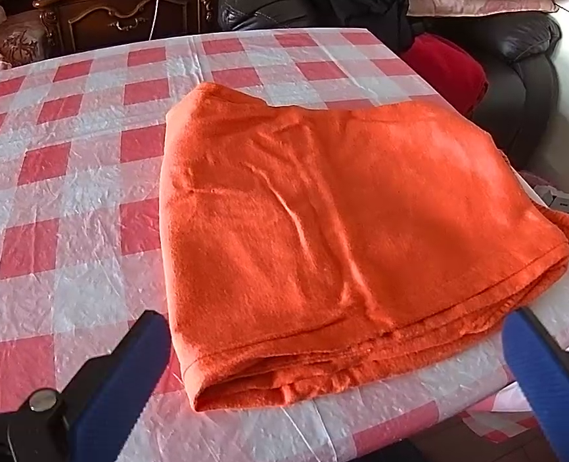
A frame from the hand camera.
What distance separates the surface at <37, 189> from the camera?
33.5 centimetres
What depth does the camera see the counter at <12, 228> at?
30.3 centimetres
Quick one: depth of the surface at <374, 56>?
55.5 centimetres
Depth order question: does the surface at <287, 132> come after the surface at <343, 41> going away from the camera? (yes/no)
No
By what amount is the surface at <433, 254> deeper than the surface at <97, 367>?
18.5 centimetres
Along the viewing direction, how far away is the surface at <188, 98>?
34.5 centimetres
